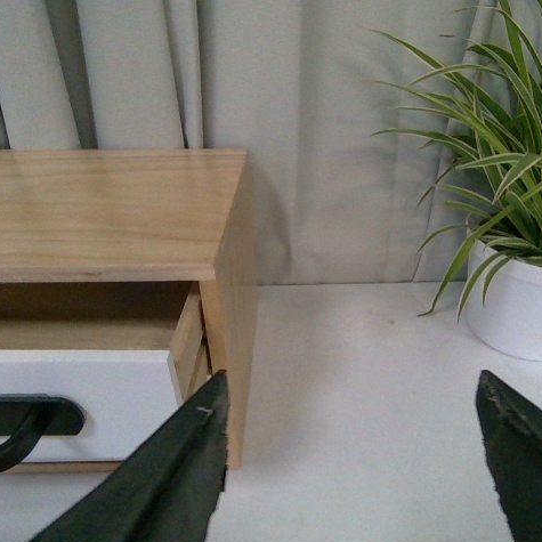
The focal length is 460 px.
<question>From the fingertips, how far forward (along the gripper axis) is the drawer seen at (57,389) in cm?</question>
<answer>Approximately 10.3 cm</answer>
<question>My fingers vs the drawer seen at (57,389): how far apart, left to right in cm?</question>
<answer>Left 14.2 cm</answer>
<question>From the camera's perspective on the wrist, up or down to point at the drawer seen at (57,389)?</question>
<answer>Down</answer>
